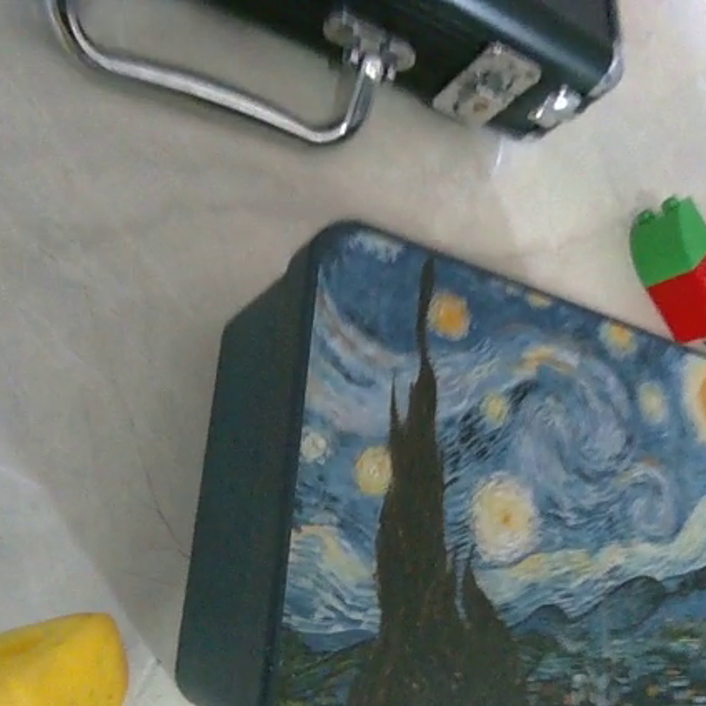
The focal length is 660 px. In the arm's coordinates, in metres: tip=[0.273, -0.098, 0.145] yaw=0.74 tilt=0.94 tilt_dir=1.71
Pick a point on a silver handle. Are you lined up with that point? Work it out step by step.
Silver handle: at (207, 94)
Spot straight below the gripper: (288, 629)
Offset right in the picture ≈ -0.012 m
Offset up in the picture ≈ 0.166 m
Picture right, in the arm's axes = (cos(yaw), sin(yaw)) = (cos(0.74), sin(0.74)) = (0.738, 0.674)
Picture up, in the arm's axes = (-sin(yaw), cos(yaw)) = (-0.674, 0.738)
Move = offset right × picture right + offset up × picture up = -0.012 × (0.738, 0.674) + 0.166 × (-0.674, 0.738) = (-0.121, 0.114) m
Target = tip + move = (0.273, -0.098) + (-0.121, 0.114) = (0.152, 0.016) m
Distance to move = √((-0.121)² + 0.114²) = 0.166 m
Lined up (within 0.02 m)? 0.166 ≥ 0.02, so no
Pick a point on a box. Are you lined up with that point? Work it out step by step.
Box: at (507, 531)
Spot straight below the gripper: (288, 629)
Offset right in the picture ≈ 0.058 m
Offset up in the picture ≈ 0.022 m
Picture right, in the arm's axes = (cos(yaw), sin(yaw)) = (cos(0.74), sin(0.74)) = (0.738, 0.674)
Picture up, in the arm's axes = (-sin(yaw), cos(yaw)) = (-0.674, 0.738)
Move = offset right × picture right + offset up × picture up = 0.058 × (0.738, 0.674) + 0.022 × (-0.674, 0.738) = (0.028, 0.055) m
Target = tip + move = (0.273, -0.098) + (0.028, 0.055) = (0.301, -0.043) m
Distance to move = √(0.028² + 0.055²) = 0.062 m
Lined up (within 0.02 m)? 0.062 ≥ 0.02, so no
